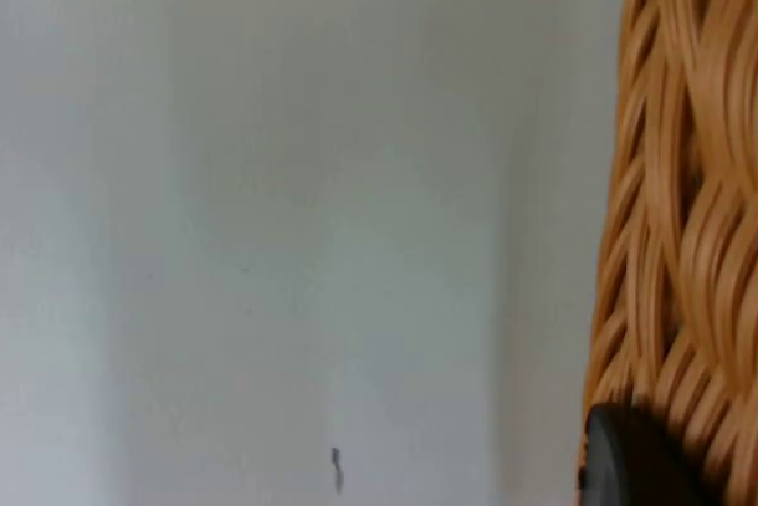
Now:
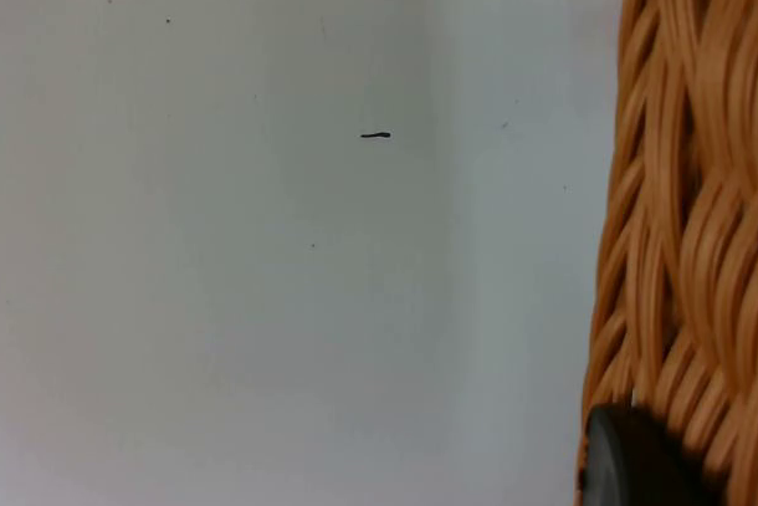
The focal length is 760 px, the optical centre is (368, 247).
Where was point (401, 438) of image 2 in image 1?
out of view
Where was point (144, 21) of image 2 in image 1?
out of view
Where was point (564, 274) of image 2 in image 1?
out of view
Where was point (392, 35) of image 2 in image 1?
hidden
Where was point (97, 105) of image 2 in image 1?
out of view
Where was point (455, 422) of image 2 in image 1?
out of view
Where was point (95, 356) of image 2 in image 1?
out of view
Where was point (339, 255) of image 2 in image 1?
out of view
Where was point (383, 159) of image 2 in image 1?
out of view
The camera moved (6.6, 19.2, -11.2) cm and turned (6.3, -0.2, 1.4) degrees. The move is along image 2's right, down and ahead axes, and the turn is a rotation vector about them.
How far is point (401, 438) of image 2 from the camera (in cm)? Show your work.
In image 1: out of view, so can't triangulate
Depth by eye ~ 36.4 cm
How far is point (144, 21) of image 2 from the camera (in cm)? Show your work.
In image 1: out of view, so can't triangulate
Depth by eye ~ 29.9 cm
